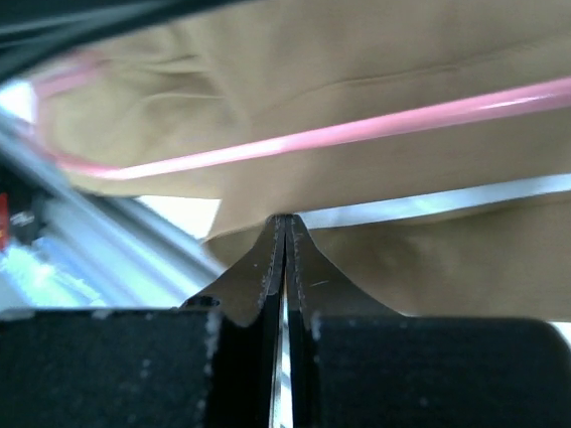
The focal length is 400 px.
Operator: Between the spot at (x=229, y=286) and the spot at (x=316, y=190), what's closest to the camera?
Robot: spot at (x=229, y=286)
Operator: how far the spot at (x=379, y=107) from the spot at (x=229, y=286)
Use cm.
Robot: 10.4
Operator: Of the spot at (x=379, y=107) and the spot at (x=16, y=191), which lies nearer to the camera?
Robot: spot at (x=379, y=107)
Operator: Estimate the camera's range to the spot at (x=403, y=183). Use cm.
Robot: 15.4
Operator: Estimate the distance between the camera and the spot at (x=418, y=176). Use cm.
Robot: 15.1
Operator: Quick one: depth of the spot at (x=371, y=162) (cm)?
Robot: 15.8
